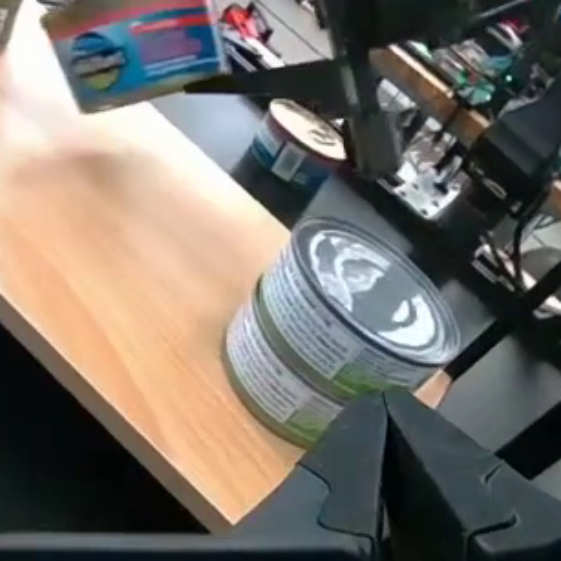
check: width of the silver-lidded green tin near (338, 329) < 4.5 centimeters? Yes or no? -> no
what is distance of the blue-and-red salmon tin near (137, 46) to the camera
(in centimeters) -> 27.1 centimeters from the camera.
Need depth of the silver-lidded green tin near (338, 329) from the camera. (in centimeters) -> I'd estimate 21.9 centimeters.
